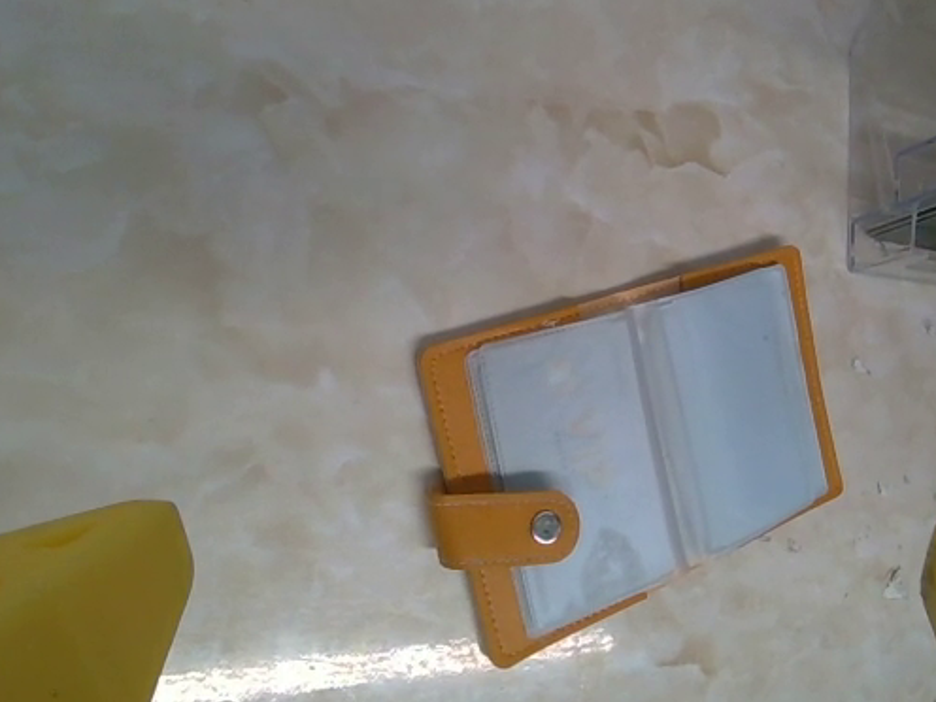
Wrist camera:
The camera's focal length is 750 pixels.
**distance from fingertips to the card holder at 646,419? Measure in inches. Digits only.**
6.4

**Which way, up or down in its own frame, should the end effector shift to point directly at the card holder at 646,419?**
down

